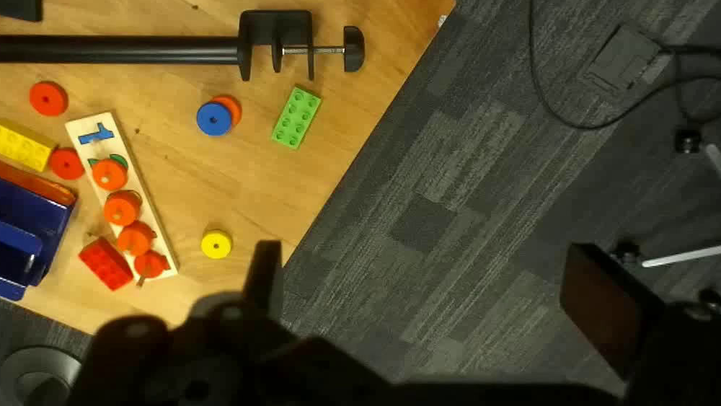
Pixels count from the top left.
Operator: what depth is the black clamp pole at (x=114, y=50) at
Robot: 50.5 centimeters
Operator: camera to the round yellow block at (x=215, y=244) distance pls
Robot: 64.4 centimeters
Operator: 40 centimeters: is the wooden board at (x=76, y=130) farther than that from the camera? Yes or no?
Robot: yes
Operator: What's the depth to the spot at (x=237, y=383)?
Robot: 11.4 centimeters
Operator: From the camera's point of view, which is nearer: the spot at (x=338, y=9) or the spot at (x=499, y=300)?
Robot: the spot at (x=338, y=9)
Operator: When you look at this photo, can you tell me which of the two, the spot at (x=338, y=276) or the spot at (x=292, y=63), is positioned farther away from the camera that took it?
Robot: the spot at (x=338, y=276)
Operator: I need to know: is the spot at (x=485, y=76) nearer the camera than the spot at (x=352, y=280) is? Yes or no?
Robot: yes
